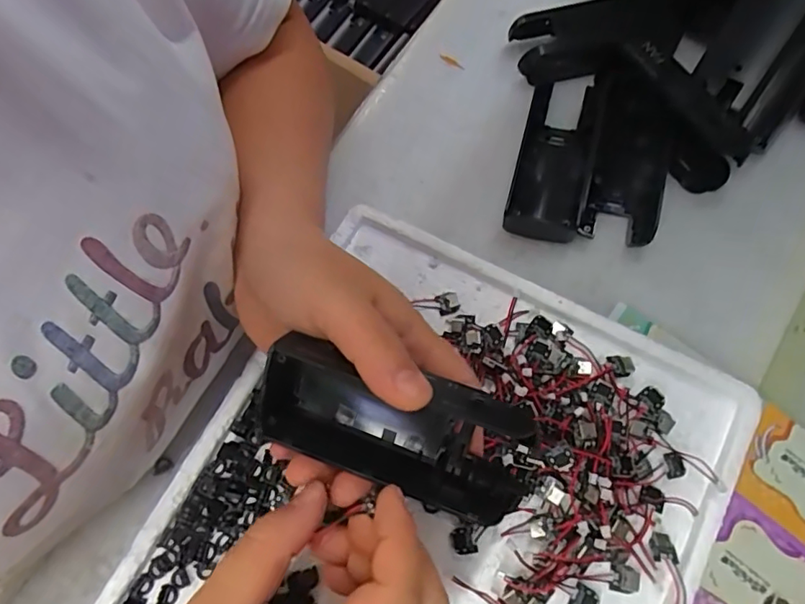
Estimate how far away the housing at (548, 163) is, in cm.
35.2
